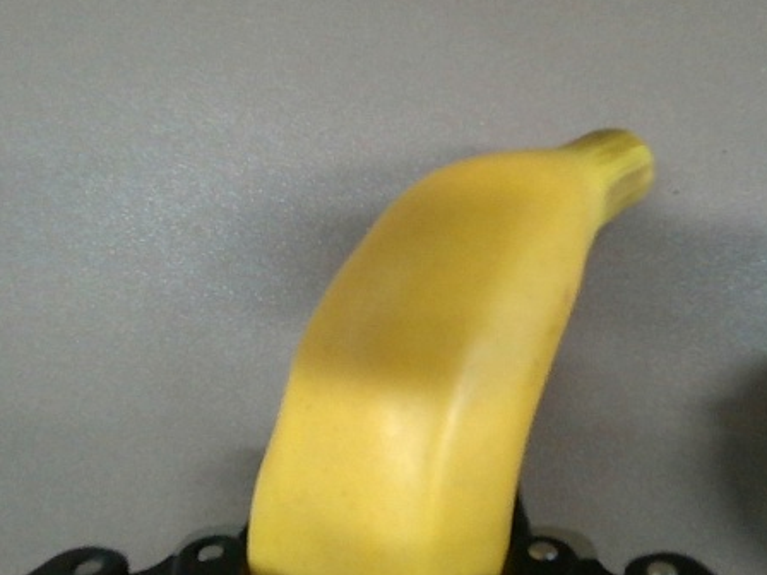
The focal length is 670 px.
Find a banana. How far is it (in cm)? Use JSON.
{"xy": [384, 500], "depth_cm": 10.2}
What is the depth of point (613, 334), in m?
0.18
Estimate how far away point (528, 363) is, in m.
0.12
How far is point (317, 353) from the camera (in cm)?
11.5
